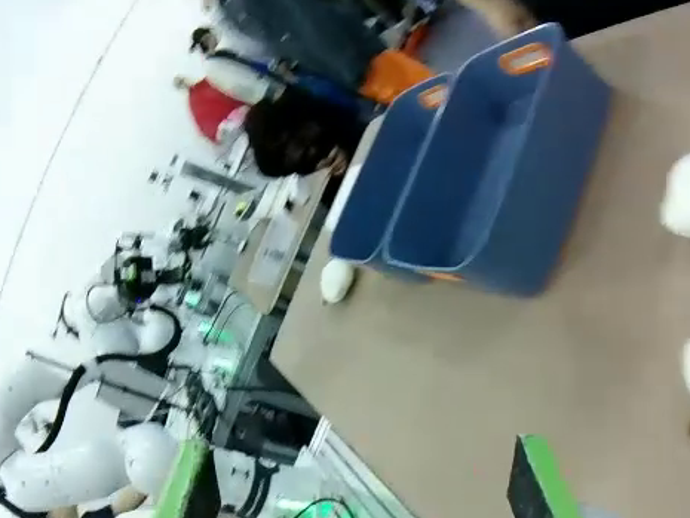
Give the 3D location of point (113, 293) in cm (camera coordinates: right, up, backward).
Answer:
(-50.2, -6.8, -109.1)

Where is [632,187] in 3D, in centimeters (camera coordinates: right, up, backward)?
(26.1, 6.9, -43.9)

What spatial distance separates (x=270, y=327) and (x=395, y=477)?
155.6cm

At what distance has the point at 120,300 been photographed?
1.083 metres

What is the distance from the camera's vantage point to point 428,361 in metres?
0.626

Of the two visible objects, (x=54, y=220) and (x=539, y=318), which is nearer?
(x=539, y=318)

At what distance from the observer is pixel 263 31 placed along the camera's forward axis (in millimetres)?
1936

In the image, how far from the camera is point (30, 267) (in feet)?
13.080

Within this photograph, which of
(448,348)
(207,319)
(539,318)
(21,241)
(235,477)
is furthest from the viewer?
(21,241)

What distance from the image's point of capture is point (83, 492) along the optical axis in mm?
828

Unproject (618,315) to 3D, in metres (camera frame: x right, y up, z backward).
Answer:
(0.225, -0.043, -0.403)

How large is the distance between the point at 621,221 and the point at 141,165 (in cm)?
443.6

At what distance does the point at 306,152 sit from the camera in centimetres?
253.4

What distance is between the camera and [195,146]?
4.531 m

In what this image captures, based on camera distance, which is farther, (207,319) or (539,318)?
(207,319)

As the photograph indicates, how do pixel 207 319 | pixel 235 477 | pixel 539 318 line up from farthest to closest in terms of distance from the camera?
1. pixel 207 319
2. pixel 235 477
3. pixel 539 318

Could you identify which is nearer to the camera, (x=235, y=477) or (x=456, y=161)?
(x=456, y=161)

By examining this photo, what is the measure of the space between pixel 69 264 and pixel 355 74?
3.275 m

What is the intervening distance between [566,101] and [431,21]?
3.438 meters

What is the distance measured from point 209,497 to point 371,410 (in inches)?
23.22

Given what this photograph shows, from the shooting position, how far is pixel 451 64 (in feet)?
9.600

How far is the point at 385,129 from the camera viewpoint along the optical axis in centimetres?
83.1

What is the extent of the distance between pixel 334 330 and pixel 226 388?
1.259 m
